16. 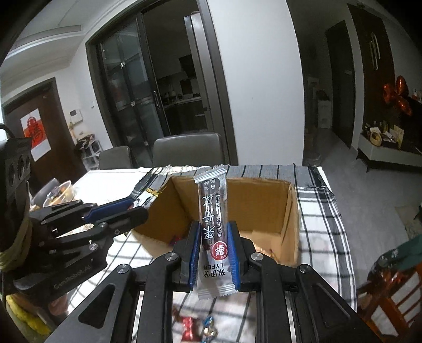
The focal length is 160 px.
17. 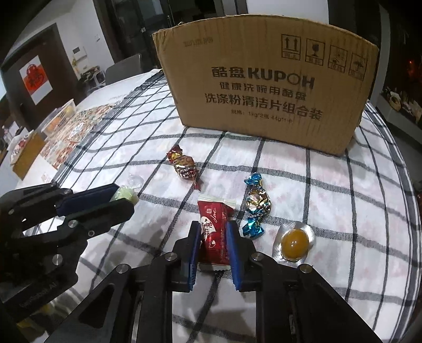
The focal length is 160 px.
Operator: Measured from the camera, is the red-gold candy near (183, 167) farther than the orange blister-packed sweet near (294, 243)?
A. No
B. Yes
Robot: B
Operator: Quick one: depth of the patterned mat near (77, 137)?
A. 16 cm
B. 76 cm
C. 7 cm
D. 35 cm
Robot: D
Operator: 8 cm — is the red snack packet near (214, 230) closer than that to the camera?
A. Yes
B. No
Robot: B
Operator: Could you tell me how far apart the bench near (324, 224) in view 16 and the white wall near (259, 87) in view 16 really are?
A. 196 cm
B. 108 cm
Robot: B
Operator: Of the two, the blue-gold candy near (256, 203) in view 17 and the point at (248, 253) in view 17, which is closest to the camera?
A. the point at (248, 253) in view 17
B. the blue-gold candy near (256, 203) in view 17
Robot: A
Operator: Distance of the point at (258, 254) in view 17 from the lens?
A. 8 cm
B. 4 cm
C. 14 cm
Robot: A
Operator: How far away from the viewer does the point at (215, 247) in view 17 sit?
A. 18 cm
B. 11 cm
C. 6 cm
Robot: B
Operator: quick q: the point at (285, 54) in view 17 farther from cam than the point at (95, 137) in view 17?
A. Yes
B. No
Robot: B
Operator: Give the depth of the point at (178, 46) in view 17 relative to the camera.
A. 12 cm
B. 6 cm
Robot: A
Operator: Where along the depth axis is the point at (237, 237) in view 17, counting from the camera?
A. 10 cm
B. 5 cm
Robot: A
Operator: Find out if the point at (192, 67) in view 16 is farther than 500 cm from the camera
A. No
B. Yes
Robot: A
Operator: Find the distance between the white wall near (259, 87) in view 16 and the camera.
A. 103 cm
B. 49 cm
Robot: A
